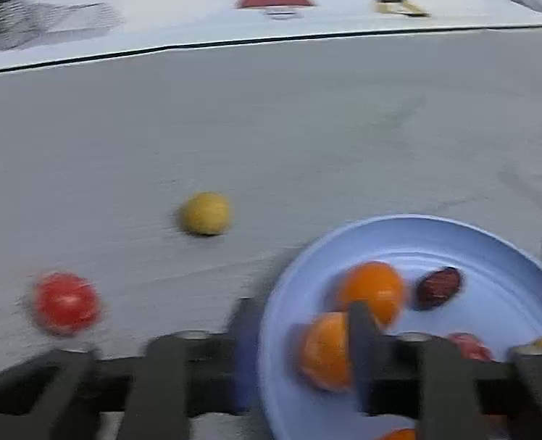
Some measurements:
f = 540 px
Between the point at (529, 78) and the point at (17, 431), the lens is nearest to the point at (17, 431).
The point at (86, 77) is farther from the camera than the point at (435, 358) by 28.7 centimetres.
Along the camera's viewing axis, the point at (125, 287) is 28.3 centimetres out.
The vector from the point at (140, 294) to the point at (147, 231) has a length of 4.3 centimetres.
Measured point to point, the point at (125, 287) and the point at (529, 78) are 45.1 centimetres apart.
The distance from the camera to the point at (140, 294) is 28.3 centimetres.
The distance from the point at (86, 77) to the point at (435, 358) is 36.0 centimetres.
